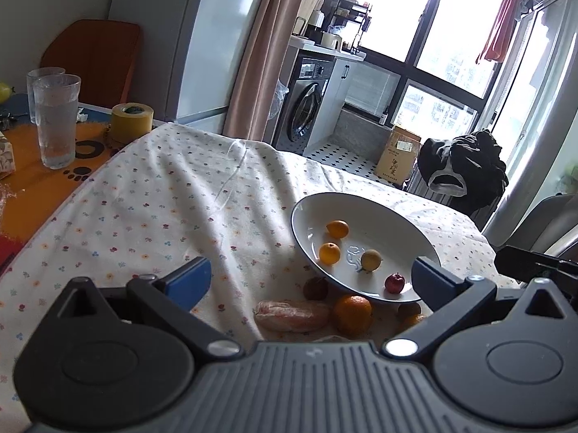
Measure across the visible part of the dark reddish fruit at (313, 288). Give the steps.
True span ≈ 2.6 cm
Edge pixels: (302, 288), (328, 288)
Span in pixels = 328 - 302 = 26 px
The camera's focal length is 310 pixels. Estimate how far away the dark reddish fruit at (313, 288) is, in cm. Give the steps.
Depth = focal length × true span / span in pixels = 310 × 2.6 / 26 = 31.0 cm
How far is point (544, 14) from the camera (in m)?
1.505
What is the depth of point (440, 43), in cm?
237.4
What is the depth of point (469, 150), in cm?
120.0
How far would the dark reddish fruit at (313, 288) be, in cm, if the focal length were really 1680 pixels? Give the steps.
Depth = focal length × true span / span in pixels = 1680 × 2.6 / 26 = 168.0 cm
